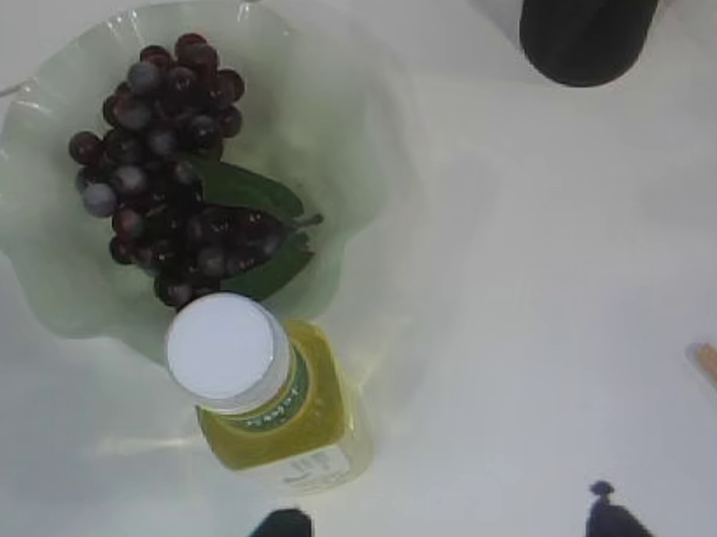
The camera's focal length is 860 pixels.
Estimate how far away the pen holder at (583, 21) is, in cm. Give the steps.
Physical size ≈ 7.5 cm
Edges: (522, 18), (649, 21)
Size in pixels = √((649 − 522)² + (21 − 18)²) = 127 px
Depth = focal length × physical size ÷ size in pixels = 860 × 7.5 ÷ 127 = 50.8 cm
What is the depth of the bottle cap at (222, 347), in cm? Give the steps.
Physical size ≈ 4.4 cm
Edges: (184, 309), (273, 398)
Size in pixels = √((273 − 184)² + (398 − 309)²) = 126 px
Depth = focal length × physical size ÷ size in pixels = 860 × 4.4 ÷ 126 = 30.0 cm
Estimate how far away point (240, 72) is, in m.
0.515
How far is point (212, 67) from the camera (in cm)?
48.1
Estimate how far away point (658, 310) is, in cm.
50.6
